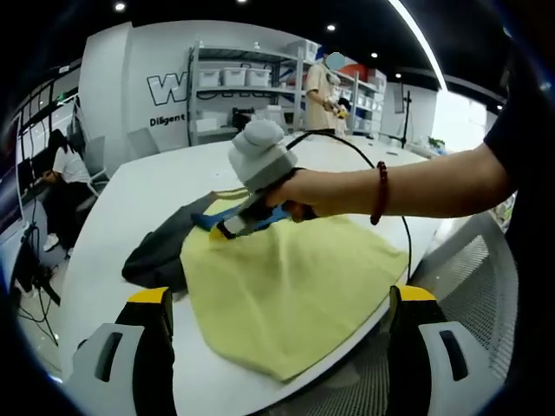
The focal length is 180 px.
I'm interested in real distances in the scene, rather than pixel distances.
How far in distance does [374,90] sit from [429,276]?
190.75 inches

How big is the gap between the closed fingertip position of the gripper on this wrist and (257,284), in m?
0.128

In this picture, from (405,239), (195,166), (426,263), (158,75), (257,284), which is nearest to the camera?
(257,284)

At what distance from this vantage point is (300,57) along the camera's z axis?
79.29 inches

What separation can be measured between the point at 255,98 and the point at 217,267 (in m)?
3.069

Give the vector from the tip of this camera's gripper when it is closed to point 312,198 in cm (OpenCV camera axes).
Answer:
(3.7, -6.1, 7.7)

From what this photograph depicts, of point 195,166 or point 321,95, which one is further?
point 321,95

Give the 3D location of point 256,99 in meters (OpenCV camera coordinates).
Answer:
(-0.423, -1.800, 2.654)

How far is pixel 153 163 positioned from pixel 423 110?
6212 millimetres

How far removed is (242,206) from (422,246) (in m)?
0.379

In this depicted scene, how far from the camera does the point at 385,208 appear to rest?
17.9cm

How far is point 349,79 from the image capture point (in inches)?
110.73

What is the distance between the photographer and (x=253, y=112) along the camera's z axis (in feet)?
8.984

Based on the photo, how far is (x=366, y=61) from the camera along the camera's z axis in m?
3.556

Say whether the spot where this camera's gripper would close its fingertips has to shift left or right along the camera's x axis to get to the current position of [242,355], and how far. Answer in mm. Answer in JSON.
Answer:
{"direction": "left", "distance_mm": 40}

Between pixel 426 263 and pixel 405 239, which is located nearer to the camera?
pixel 426 263

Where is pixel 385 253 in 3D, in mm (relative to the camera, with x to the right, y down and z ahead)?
(193, 85, 296)

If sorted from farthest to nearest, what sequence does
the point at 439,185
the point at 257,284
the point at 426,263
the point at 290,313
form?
the point at 426,263 → the point at 257,284 → the point at 290,313 → the point at 439,185

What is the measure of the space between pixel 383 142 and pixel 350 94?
210.5cm

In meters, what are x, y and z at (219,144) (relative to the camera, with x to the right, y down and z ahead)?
(-0.380, -0.389, 1.038)

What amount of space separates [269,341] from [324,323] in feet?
0.232

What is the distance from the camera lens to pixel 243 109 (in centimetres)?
261.4

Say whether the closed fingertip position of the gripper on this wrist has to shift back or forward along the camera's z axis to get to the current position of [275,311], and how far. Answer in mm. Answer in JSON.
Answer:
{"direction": "forward", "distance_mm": 78}

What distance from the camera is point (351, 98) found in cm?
311.1

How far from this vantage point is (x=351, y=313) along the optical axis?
0.199 metres

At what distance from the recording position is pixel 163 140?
207.4 centimetres

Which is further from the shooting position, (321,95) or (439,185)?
(321,95)
